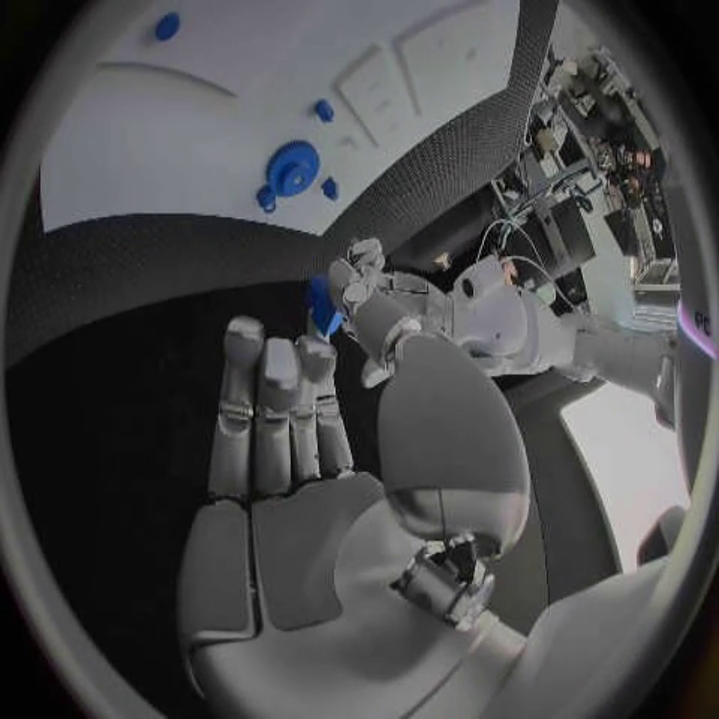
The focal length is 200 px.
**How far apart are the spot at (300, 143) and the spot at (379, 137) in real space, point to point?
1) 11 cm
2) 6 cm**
1) 11 cm

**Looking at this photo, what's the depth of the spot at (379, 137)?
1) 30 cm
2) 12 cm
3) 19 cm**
3) 19 cm

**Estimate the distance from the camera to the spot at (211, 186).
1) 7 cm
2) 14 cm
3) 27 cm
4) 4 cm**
2) 14 cm

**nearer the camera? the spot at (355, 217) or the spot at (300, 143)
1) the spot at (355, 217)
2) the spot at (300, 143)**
2) the spot at (300, 143)

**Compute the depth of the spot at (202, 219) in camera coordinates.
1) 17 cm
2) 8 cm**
1) 17 cm

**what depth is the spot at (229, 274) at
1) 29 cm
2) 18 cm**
1) 29 cm

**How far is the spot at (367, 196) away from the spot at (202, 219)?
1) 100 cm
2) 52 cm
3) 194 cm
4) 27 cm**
4) 27 cm

